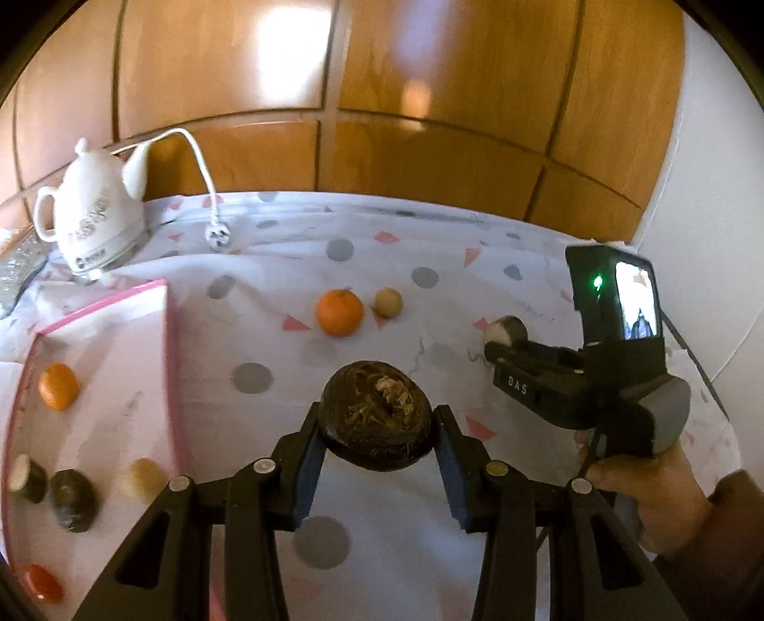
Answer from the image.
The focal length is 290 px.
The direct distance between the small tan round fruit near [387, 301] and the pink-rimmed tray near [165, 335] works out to 0.19 meters.
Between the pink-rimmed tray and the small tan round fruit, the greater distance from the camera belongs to the small tan round fruit.
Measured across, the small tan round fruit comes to 0.03 meters.
